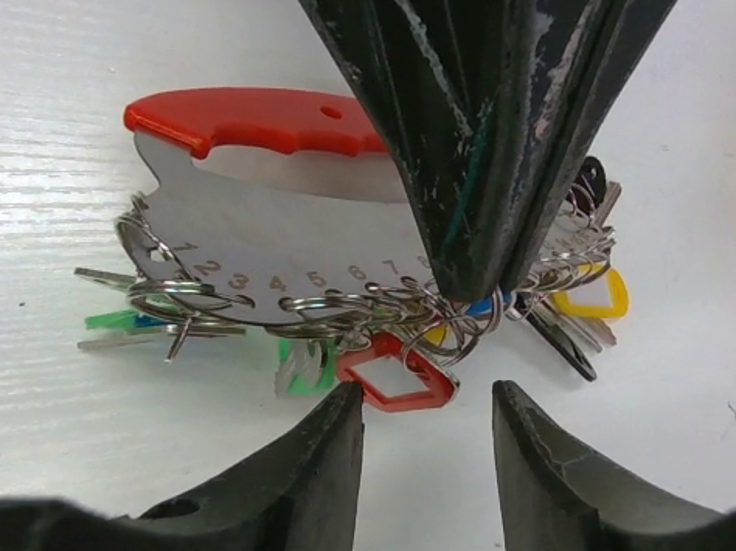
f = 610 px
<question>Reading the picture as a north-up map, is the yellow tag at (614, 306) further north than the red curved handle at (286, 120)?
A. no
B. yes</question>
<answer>A. no</answer>
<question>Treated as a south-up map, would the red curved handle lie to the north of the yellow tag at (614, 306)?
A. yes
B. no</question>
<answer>B. no</answer>
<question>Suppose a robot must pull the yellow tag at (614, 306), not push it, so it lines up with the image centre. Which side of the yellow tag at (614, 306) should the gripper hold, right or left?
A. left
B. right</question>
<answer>A. left</answer>
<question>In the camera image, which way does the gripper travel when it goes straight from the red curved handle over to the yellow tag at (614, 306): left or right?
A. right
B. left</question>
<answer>A. right</answer>
